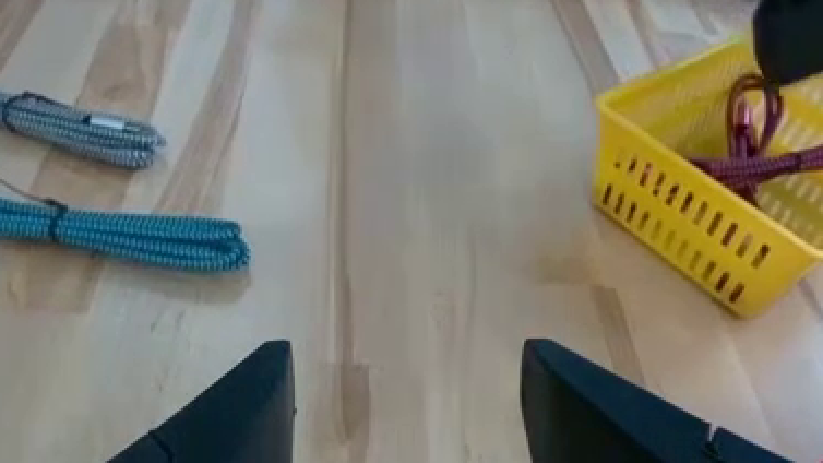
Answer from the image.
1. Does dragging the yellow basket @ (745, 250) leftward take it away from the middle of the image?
no
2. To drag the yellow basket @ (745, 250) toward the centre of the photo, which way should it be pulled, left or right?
left
